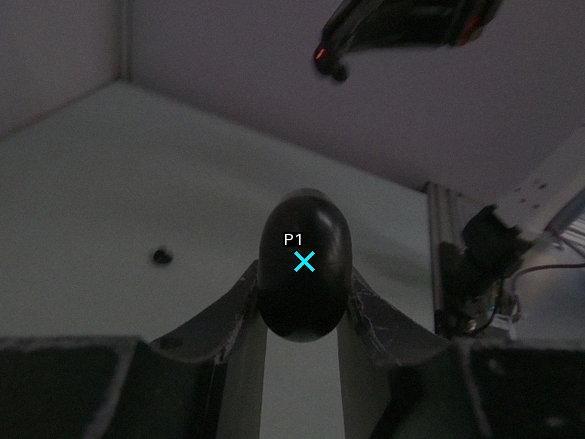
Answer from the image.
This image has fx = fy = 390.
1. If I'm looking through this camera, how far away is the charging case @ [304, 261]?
0.092 m
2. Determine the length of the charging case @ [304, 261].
0.038 m
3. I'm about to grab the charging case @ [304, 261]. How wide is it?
0.023 m
